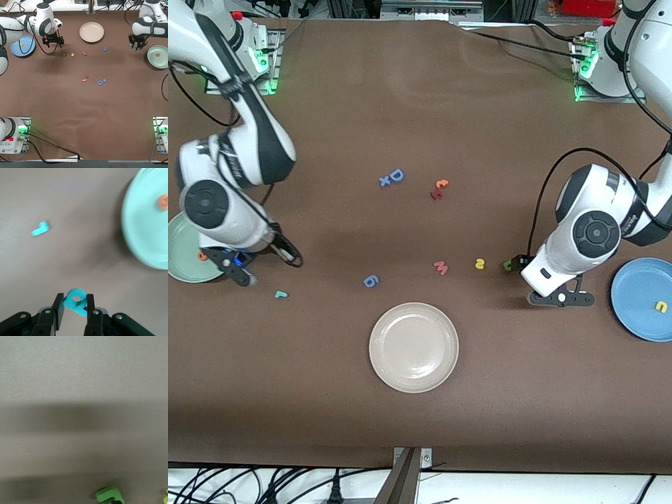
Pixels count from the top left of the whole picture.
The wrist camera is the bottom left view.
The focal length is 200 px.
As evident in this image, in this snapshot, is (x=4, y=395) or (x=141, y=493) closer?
(x=4, y=395)

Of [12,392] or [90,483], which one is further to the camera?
[90,483]

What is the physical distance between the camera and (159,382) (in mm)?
198

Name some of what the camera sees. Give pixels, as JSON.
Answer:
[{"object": "dark green n-shaped letter", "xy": [109, 498]}]

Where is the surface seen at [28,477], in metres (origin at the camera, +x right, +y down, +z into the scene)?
(-0.058, 0.060, 0.202)

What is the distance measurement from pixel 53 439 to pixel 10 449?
4.5cm

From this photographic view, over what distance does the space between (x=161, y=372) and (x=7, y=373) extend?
14.4cm

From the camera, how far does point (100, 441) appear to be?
20.3 centimetres

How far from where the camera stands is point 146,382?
197 mm

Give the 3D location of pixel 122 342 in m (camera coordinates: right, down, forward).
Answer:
(0.035, -0.070, 0.188)

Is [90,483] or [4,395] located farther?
[90,483]

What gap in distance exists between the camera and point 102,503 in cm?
21.3

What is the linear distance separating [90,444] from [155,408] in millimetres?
73

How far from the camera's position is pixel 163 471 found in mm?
215

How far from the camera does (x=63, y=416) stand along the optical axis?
7.65 inches

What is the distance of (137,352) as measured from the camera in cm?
19.1

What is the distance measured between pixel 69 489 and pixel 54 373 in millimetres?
120

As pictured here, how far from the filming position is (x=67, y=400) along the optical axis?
0.631 ft
